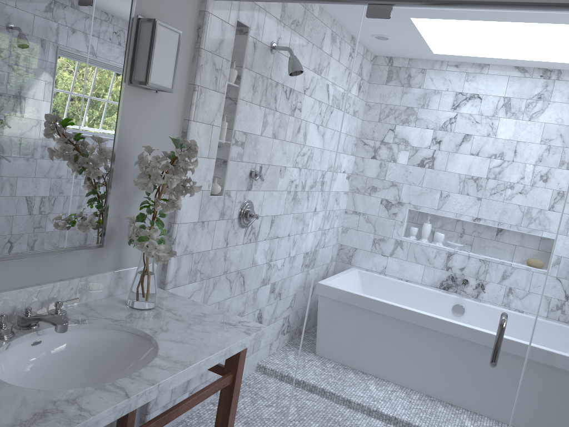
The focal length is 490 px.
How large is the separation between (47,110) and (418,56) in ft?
19.7

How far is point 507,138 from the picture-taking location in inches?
237

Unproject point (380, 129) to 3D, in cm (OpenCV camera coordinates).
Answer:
(129, -113, 659)

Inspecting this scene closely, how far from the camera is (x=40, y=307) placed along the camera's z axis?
1.76 metres

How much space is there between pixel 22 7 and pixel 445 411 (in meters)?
4.30

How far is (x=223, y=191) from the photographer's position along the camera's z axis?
5259 millimetres

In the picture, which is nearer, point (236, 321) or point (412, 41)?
point (236, 321)

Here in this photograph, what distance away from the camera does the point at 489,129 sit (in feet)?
20.1

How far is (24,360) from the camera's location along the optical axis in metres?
1.59

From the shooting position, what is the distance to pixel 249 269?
5053 mm

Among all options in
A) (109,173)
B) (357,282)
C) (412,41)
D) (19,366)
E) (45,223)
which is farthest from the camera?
(412,41)

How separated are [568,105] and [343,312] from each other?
12.4ft

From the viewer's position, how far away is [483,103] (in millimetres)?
6270

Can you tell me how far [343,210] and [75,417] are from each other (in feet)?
17.2

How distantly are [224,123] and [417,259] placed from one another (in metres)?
2.71

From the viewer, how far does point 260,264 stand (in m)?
5.14

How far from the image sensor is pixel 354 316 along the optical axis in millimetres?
5003

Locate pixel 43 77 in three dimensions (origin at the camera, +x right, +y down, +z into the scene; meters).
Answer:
(-0.77, -0.43, 1.57)

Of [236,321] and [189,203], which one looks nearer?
[236,321]

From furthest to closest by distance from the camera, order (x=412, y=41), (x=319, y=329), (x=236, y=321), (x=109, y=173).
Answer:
(x=412, y=41) > (x=319, y=329) > (x=236, y=321) > (x=109, y=173)

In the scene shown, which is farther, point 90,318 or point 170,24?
point 170,24

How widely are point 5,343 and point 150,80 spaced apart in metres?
1.05

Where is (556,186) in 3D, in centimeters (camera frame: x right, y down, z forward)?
(312, -31, 566)
